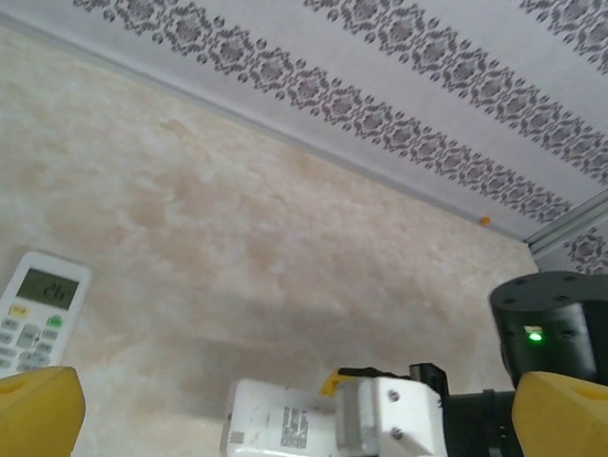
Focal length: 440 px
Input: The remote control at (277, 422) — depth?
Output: Maybe 30.6 centimetres.
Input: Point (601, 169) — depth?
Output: Maybe 80.2 centimetres.
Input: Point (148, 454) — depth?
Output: Maybe 32.3 centimetres.
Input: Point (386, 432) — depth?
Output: Maybe 23.4 centimetres.
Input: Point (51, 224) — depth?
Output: Maybe 38.2 centimetres.
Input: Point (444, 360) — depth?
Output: Maybe 56.5 centimetres.
